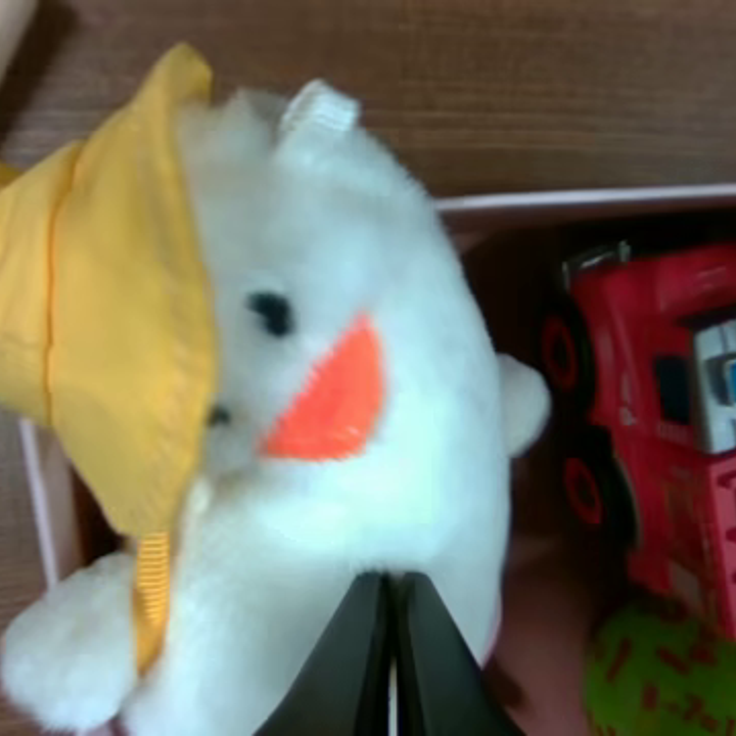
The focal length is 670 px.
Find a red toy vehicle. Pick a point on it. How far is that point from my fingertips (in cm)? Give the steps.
Where the fingertips would meet: at (394, 603), depth ≈ 9.5 cm
Red toy vehicle: at (706, 371), depth ≈ 14.5 cm
Forward = object depth - fingertip depth = 14.5 - 9.5 = 5.0 cm
Right of the fingertips ≈ 6.8 cm
Down from the fingertips ≈ -3.3 cm
Total distance = √(forward² + right² + down²) = √(5.0² + 6.8² + (-3.3)²) = 9.1 cm
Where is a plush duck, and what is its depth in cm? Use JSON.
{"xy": [364, 416], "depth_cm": 9.2}
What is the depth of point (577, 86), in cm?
20.0
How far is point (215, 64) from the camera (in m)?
0.181
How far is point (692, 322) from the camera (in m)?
0.152
